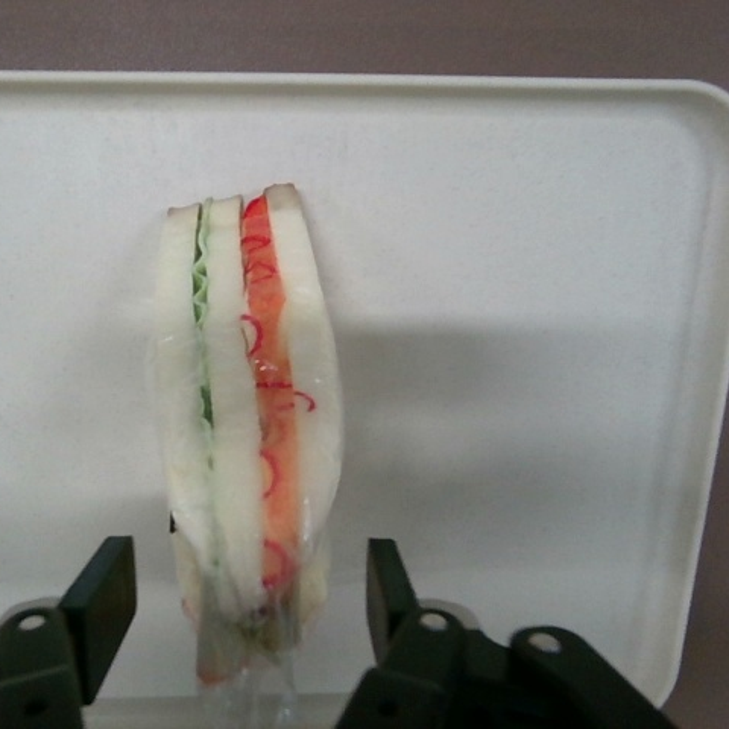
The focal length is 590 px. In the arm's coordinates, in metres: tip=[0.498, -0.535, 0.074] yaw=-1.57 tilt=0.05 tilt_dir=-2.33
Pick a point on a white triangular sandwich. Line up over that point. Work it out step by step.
White triangular sandwich: pixel (246, 442)
Spot straight below the gripper: (253, 561)
Gap right in the image ≈ 0.000 m
Gap up in the image ≈ 0.040 m
Image right, in the arm's axes = (cos(yaw), sin(yaw)) = (cos(-1.57), sin(-1.57)) = (0.001, -1.000)
Image up, in the arm's axes = (-sin(yaw), cos(yaw)) = (1.000, 0.001)
Move = gap right × image right + gap up × image up = 0.000 × (0.001, -1.000) + 0.040 × (1.000, 0.001) = (0.040, 0.000) m
Target = tip + move = (0.498, -0.535) + (0.040, 0.000) = (0.538, -0.535) m
Distance to move = √(0.040² + 0.000²) = 0.040 m
Lined up to begin with (within 0.02 m)? 0.040 ≥ 0.02, so no
